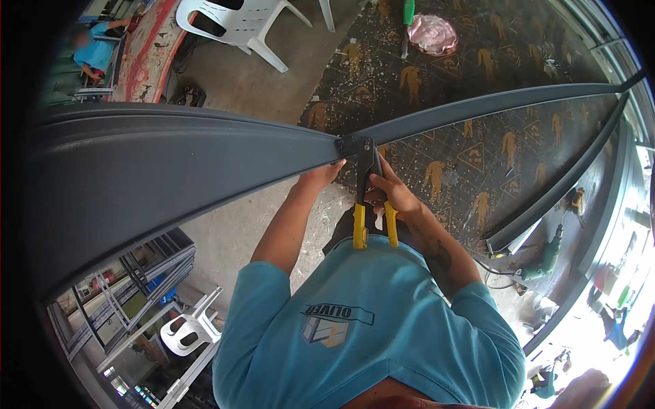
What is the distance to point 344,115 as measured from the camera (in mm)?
496

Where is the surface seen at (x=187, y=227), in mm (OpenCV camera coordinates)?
(-1565, 262, 1616)

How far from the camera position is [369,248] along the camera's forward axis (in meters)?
0.44

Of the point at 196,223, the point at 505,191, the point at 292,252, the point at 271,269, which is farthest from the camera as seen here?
the point at 196,223

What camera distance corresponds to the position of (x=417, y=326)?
207 millimetres

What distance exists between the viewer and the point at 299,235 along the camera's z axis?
0.39m

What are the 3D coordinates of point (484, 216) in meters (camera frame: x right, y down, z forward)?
(0.384, 0.045, 0.498)

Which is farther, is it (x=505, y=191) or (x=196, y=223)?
(x=196, y=223)

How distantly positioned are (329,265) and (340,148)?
268 mm

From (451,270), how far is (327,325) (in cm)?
25.8

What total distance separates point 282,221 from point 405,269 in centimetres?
23.7

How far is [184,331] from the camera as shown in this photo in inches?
51.13

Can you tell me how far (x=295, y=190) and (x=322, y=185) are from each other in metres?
0.06

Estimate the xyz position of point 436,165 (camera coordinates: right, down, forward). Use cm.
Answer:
(22.7, -8.9, 49.2)

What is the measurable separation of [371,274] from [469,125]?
43.9cm

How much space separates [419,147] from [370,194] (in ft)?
0.56

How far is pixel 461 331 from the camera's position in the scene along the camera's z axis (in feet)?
0.64

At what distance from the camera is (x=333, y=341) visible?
0.614 ft

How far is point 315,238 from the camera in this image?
1.41 meters

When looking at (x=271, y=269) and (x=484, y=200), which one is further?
(x=484, y=200)

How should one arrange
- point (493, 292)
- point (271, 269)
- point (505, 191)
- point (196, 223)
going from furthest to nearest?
1. point (196, 223)
2. point (493, 292)
3. point (505, 191)
4. point (271, 269)

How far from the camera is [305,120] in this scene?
51.0cm
